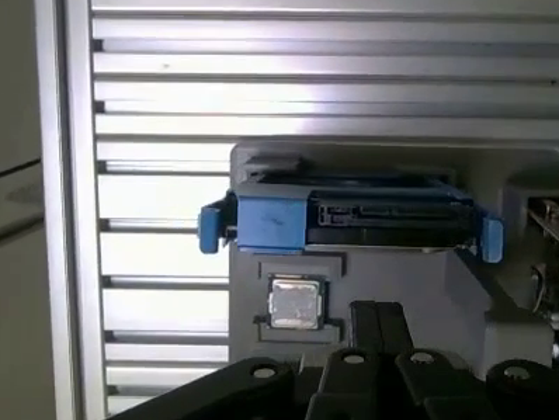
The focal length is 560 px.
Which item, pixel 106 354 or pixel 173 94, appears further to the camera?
pixel 106 354

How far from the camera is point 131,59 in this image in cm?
36.4

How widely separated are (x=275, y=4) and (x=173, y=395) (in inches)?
11.54

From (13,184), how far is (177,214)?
97.1cm

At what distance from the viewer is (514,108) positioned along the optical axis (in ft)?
1.13

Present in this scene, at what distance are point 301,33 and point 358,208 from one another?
17.7 centimetres

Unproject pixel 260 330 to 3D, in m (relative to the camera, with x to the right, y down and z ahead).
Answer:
(-0.012, 0.079, 0.374)

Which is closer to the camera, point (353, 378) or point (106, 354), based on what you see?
point (353, 378)

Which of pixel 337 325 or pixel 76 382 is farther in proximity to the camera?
pixel 76 382

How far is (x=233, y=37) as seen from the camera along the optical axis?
1.162 ft

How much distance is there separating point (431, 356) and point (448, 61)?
0.27 meters

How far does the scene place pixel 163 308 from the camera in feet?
1.30

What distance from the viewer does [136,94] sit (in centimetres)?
36.9

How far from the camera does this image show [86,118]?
374mm

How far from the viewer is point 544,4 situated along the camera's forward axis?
329mm

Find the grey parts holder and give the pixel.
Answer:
(448,295)

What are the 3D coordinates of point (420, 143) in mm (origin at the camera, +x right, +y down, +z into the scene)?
(92, -43, 354)

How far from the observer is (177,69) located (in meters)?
0.36
